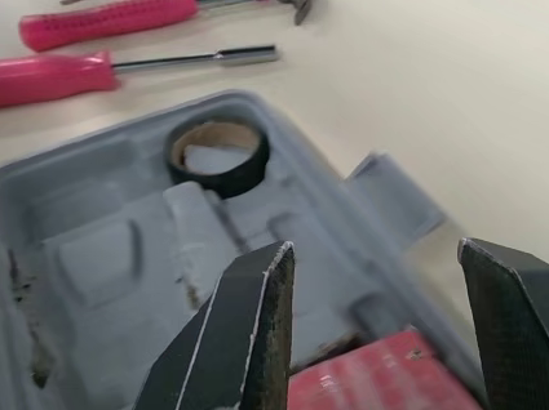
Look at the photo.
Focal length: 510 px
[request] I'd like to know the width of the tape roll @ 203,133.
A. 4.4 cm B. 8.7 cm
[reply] A.
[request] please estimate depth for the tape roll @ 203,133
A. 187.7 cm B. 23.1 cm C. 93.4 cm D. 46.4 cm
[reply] B.
